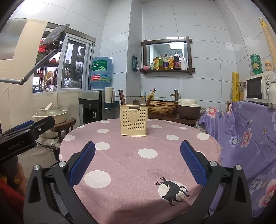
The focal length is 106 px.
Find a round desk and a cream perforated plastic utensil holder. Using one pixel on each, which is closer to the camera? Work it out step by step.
Round desk: at (148, 165), depth ≈ 28.5 cm
Cream perforated plastic utensil holder: at (133, 120), depth ≈ 51.0 cm
Comparison: 28.5 < 51.0
Answer: round desk
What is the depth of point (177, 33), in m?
1.182
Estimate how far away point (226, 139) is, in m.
0.672
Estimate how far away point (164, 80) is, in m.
1.401
